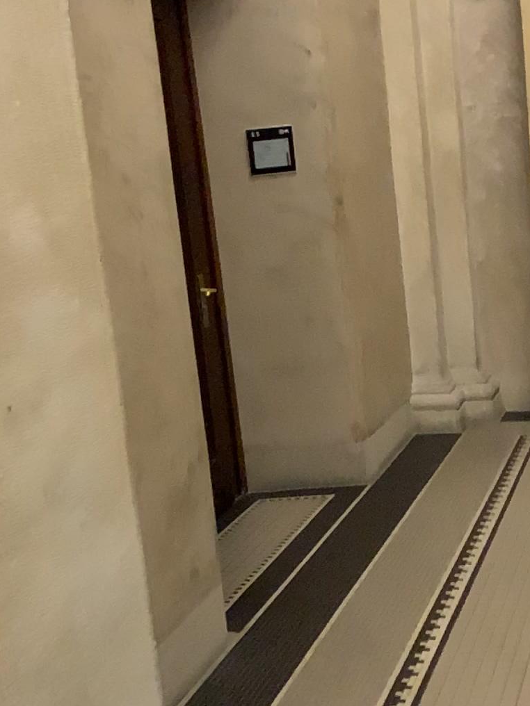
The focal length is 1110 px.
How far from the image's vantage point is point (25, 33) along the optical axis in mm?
2018

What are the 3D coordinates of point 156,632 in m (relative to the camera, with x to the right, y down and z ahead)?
(-0.30, 0.77, 3.11)

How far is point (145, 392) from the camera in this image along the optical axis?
3.16m

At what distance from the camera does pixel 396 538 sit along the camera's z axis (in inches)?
173

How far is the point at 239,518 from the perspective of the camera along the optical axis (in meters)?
4.83

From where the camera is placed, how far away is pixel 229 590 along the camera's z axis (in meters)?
3.95

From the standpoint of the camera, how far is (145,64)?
3.35 meters

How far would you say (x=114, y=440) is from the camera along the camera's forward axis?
226 centimetres

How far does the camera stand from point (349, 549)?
4.34m

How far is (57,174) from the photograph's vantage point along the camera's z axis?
6.86 feet
